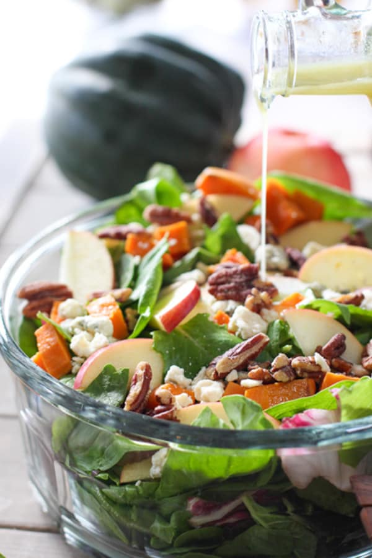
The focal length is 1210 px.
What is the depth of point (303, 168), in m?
0.807
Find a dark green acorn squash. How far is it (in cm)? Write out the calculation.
Pixel: (141, 113)
Endpoints: (46, 133), (242, 92)
Span in the image = sqrt((242 - 46)**2 + (133 - 92)**2) = 200 px
Physical span ~ 13.9 cm
Depth = focal length * physical span / span in the image = 1210 * 13.9 / 200 = 84.1 cm
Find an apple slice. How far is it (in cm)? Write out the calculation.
Pixel: (214, 408)
Endpoints: (177, 411), (279, 422)
Span in the image = sqrt((279 - 177)**2 + (422 - 411)**2) = 103 px
Physical span ~ 4.3 cm
Depth = focal length * physical span / span in the image = 1210 * 4.3 / 103 = 50.5 cm
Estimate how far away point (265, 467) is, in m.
0.486
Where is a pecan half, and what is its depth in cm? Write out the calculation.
Pixel: (236, 356)
Endpoints: (206, 376), (268, 337)
Span in the image = sqrt((268 - 206)**2 + (376 - 337)**2) = 73 px
Physical span ~ 3.3 cm
Depth = focal length * physical span / span in the image = 1210 * 3.3 / 73 = 54.7 cm
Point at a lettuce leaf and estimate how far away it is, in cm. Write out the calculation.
Pixel: (217, 460)
Endpoints: (156, 495), (264, 418)
Span in the image = sqrt((264 - 156)**2 + (495 - 418)**2) = 133 px
Physical span ~ 5.3 cm
Depth = focal length * physical span / span in the image = 1210 * 5.3 / 133 = 48.2 cm
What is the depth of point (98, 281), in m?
0.626
